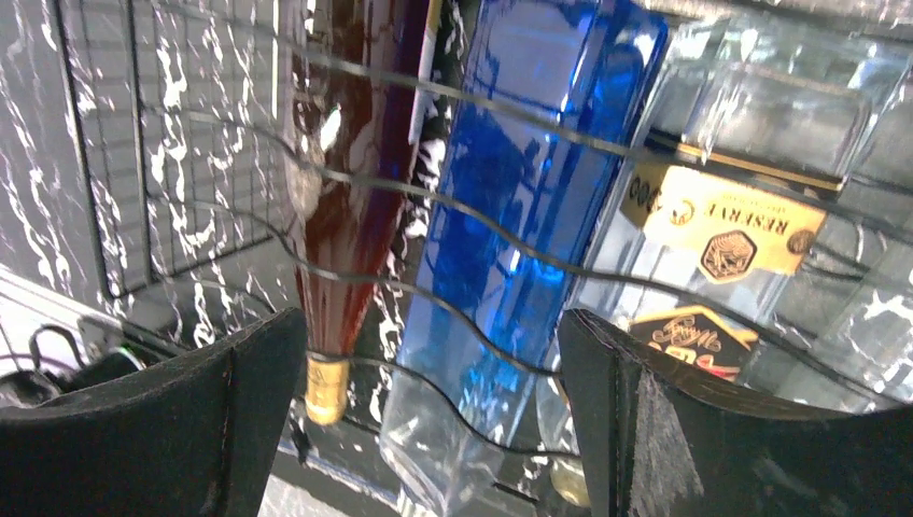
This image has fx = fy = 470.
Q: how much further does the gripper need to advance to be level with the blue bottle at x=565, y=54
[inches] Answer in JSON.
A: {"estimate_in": 3.4}
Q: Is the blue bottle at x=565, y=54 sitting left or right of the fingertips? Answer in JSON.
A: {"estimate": "right"}
